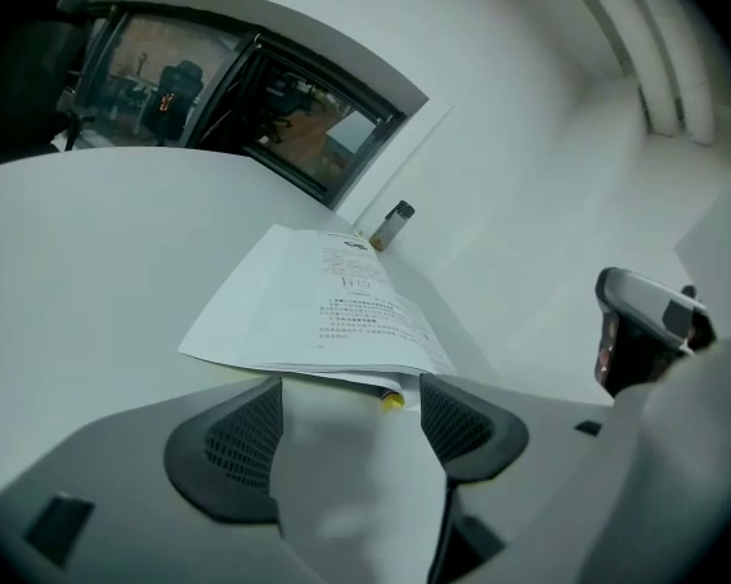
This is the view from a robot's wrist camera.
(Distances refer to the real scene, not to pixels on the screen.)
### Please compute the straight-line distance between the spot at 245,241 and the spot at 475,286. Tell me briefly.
Best guess: 837 millimeters.

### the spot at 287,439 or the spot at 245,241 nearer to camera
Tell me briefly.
the spot at 287,439

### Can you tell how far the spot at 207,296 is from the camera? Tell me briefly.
It's about 114 millimeters away.

